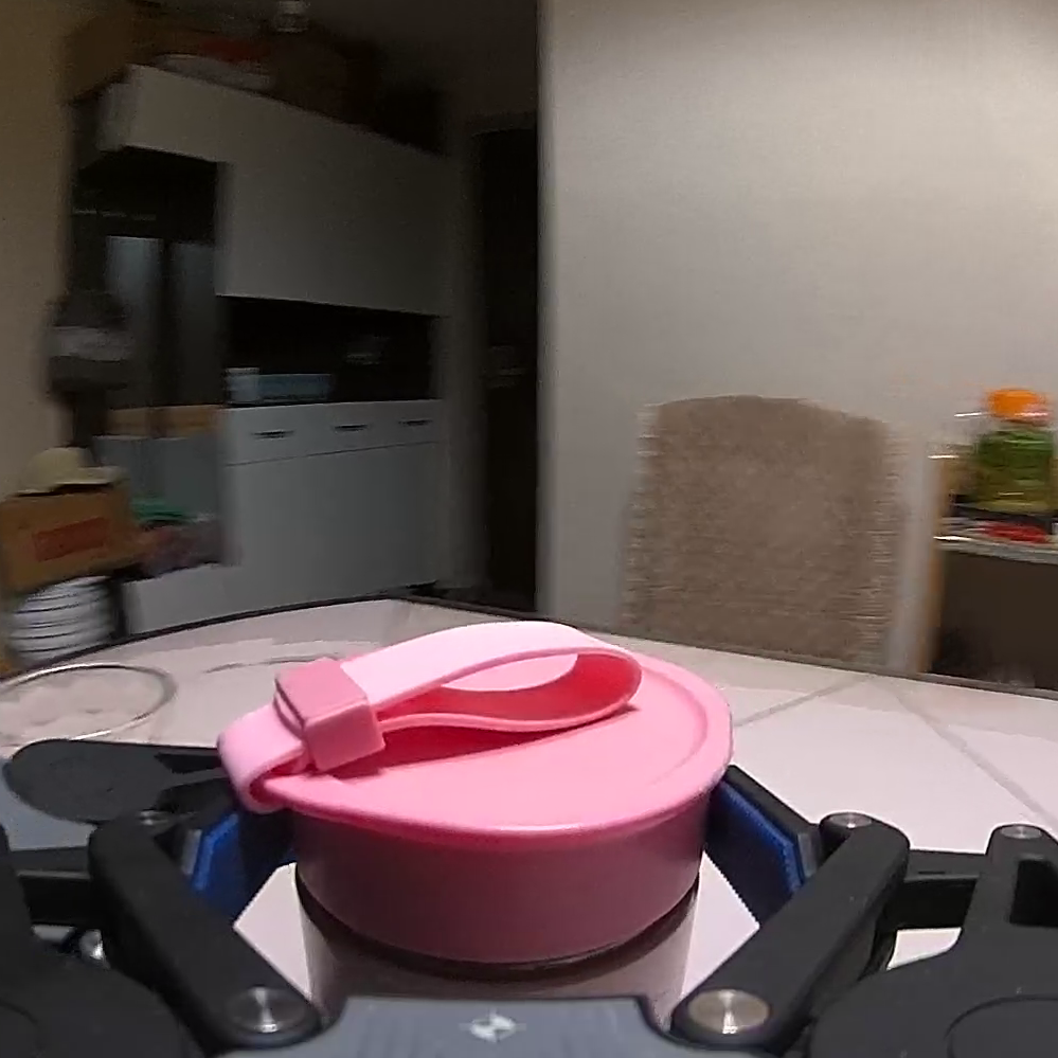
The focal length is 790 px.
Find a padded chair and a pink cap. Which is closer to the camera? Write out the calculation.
Padded chair: at (769, 529), depth: about 115.4 cm
Pink cap: at (525, 836), depth: about 10.2 cm
Depths: 10.2 < 115.4
Closer: pink cap
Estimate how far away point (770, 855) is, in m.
0.106
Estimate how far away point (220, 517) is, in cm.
227.8
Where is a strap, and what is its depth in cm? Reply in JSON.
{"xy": [441, 687], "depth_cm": 13.8}
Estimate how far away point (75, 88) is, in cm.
173.0
